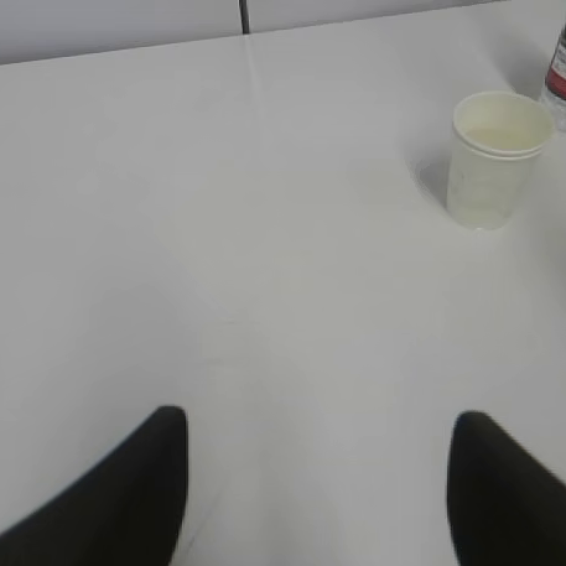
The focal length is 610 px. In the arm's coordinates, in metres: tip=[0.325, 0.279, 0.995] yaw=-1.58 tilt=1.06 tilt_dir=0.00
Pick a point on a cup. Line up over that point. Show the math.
Cup: pixel (496, 160)
Where the gripper would land: below the image
Offset right in the image ≈ 0.121 m
Offset up in the image ≈ 0.283 m
Image right, in the arm's axes = (cos(yaw), sin(yaw)) = (cos(-1.58), sin(-1.58)) = (-0.009, -1.000)
Image up, in the arm's axes = (-sin(yaw), cos(yaw)) = (1.000, -0.009)
Move = offset right · image right + offset up · image up = 0.121 · (-0.009, -1.000) + 0.283 · (1.000, -0.009) = (0.282, -0.124) m
New position = tip + move = (0.325, 0.279) + (0.282, -0.124) = (0.607, 0.155) m
Length of the move = √(0.282² + (-0.124)²) = 0.308 m
Already lined up (within 0.02 m)? 0.308 ≥ 0.02, so no
